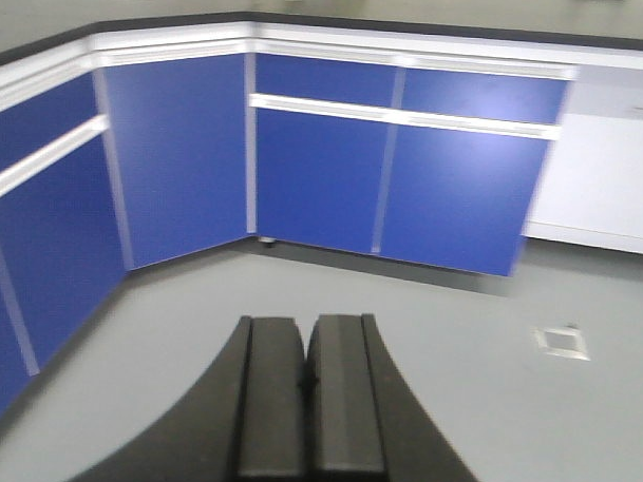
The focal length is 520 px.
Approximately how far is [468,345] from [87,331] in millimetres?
998

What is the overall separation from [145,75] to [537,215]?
1.319 m

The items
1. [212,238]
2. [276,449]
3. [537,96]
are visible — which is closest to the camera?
[276,449]

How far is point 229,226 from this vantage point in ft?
5.146

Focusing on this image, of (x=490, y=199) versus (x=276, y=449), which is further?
(x=490, y=199)

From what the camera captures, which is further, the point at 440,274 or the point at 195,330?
the point at 440,274

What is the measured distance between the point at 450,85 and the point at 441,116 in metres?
0.079

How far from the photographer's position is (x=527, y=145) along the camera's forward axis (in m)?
1.309

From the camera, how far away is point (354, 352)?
0.356 ft

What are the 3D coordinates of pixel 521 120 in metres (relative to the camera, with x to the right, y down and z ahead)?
(0.484, -0.293, 1.282)

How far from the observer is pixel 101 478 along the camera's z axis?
6.9cm

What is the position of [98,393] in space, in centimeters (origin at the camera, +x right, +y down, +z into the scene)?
(-51.1, 35.0, 120.6)

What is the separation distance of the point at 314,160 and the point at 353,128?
147 mm

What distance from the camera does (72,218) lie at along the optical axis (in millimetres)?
1160

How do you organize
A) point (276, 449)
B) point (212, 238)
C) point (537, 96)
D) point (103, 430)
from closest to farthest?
point (276, 449)
point (103, 430)
point (537, 96)
point (212, 238)

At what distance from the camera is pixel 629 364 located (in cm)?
137.8

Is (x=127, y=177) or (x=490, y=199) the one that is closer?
(x=127, y=177)

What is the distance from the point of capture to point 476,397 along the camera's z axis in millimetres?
1256

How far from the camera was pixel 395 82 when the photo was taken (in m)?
1.280

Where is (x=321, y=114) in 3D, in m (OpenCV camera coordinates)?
(0.000, -0.333, 1.362)

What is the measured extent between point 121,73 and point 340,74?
20.34 inches

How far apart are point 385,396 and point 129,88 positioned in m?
1.250

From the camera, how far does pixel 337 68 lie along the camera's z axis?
128.4 centimetres
